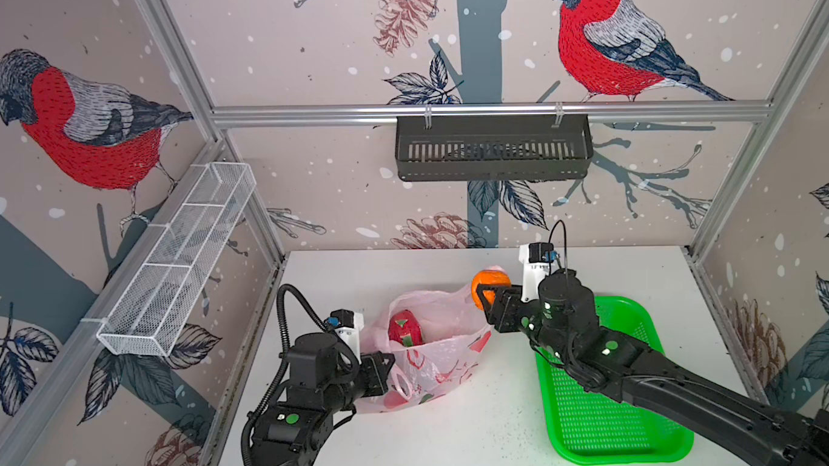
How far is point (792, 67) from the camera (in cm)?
88.6
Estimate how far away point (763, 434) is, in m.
0.450
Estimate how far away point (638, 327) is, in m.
0.994
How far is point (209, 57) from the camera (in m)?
0.897
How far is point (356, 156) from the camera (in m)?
1.086
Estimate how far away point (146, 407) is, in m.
0.787
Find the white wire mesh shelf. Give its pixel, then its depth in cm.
(154, 306), 72.9 cm
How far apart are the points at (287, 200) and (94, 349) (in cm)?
62.9
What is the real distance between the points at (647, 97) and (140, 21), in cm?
100.7
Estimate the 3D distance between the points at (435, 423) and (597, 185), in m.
0.721
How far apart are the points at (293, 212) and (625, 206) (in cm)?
90.3
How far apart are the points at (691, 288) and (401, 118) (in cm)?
85.4
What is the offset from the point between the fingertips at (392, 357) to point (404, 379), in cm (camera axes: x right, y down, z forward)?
2.0, 4.1, 0.6
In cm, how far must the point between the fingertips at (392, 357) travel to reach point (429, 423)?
20.0
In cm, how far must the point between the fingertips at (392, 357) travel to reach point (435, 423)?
20.7
